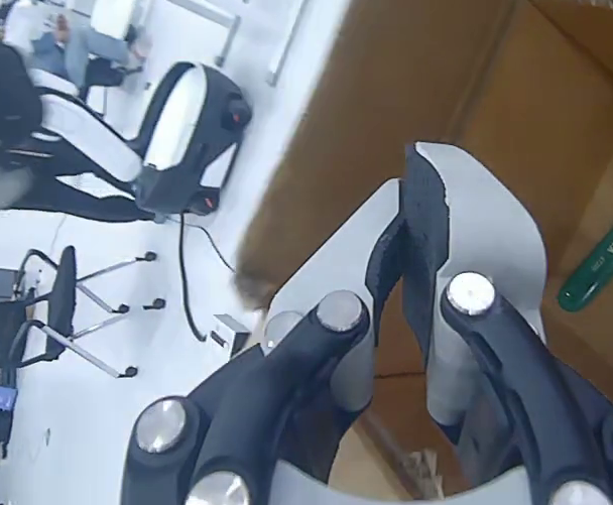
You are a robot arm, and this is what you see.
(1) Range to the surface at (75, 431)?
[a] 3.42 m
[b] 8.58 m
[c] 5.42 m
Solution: a
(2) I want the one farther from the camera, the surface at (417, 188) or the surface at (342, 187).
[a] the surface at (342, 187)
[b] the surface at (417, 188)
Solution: a
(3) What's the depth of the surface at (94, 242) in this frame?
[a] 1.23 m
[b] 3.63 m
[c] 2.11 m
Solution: b
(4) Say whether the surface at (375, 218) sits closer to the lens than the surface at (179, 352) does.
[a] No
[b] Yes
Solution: b
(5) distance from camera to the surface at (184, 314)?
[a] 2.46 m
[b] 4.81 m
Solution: a
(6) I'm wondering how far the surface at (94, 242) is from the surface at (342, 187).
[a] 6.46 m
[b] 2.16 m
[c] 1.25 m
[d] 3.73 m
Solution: d
